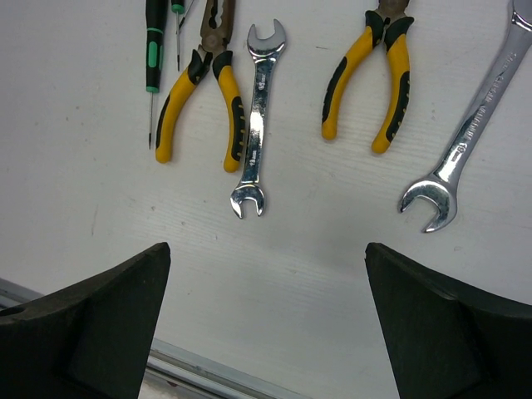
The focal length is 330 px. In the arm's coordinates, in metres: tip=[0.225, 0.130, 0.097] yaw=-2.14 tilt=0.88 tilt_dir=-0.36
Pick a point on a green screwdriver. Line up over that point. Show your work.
Green screwdriver: at (160, 21)
Where the gripper would land: (302, 232)
Gap right in the image: about -0.116 m
Gap up in the image: about 0.177 m
Image right, in the arm's axes = (cos(yaw), sin(yaw)) = (cos(-2.14), sin(-2.14)) = (-0.539, -0.842)
Image up, in the arm's axes = (-sin(yaw), cos(yaw)) = (0.842, -0.539)
Move = gap right * image right + gap up * image up = -0.116 * (-0.539, -0.842) + 0.177 * (0.842, -0.539) = (0.212, 0.002) m
Target = tip + move = (0.225, 0.130) + (0.212, 0.002) = (0.437, 0.132) m
Length of the move = sqrt(0.212^2 + 0.002^2) = 0.212 m
Lined up before the move (within 0.02 m)? 0.212 >= 0.02, so no
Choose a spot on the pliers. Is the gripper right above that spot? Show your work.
Pliers: at (388, 18)
Where the gripper would land: (302, 232)
Gap right in the image: about 0.065 m
Gap up in the image: about 0.153 m
Image right, in the arm's axes = (cos(yaw), sin(yaw)) = (cos(-2.14), sin(-2.14)) = (-0.539, -0.842)
Image up, in the arm's axes = (-sin(yaw), cos(yaw)) = (0.842, -0.539)
Move = gap right * image right + gap up * image up = 0.065 * (-0.539, -0.842) + 0.153 * (0.842, -0.539) = (0.094, -0.137) m
Target = tip + move = (0.225, 0.130) + (0.094, -0.137) = (0.319, -0.007) m
Length of the move = sqrt(0.094^2 + (-0.137)^2) = 0.166 m
Lined up (within 0.02 m)? 0.166 >= 0.02, so no
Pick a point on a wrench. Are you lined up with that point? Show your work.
Wrench: at (264, 50)
Where the gripper would land: (302, 232)
Gap right in the image: about -0.028 m
Gap up in the image: about 0.145 m
Image right, in the arm's axes = (cos(yaw), sin(yaw)) = (cos(-2.14), sin(-2.14)) = (-0.539, -0.842)
Image up, in the arm's axes = (-sin(yaw), cos(yaw)) = (0.842, -0.539)
Move = gap right * image right + gap up * image up = -0.028 * (-0.539, -0.842) + 0.145 * (0.842, -0.539) = (0.137, -0.055) m
Target = tip + move = (0.225, 0.130) + (0.137, -0.055) = (0.362, 0.075) m
Length of the move = sqrt(0.137^2 + (-0.055)^2) = 0.148 m
Lined up (within 0.02 m)? 0.148 >= 0.02, so no
